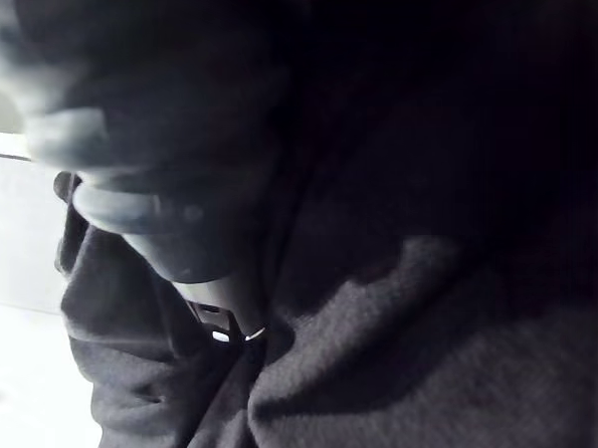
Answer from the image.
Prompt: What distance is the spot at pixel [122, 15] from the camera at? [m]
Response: Along the camera's viewing axis, the spot at pixel [122, 15] is 0.045 m out.

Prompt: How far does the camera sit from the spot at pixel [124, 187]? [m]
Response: The spot at pixel [124, 187] appears at a camera distance of 0.063 m.

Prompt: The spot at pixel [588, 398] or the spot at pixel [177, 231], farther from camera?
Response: Comparing how far the spot at pixel [588, 398] and the spot at pixel [177, 231] are from the camera, the farther is the spot at pixel [588, 398].

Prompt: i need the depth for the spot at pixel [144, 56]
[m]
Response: Relative to the camera, the spot at pixel [144, 56] sits at a depth of 0.049 m.

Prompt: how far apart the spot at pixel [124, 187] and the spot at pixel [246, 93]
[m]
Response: Straight-line distance, the spot at pixel [124, 187] to the spot at pixel [246, 93]: 0.032 m.

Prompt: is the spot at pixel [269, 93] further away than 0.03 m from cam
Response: yes

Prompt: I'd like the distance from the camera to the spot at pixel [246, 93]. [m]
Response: Along the camera's viewing axis, the spot at pixel [246, 93] is 0.063 m out.

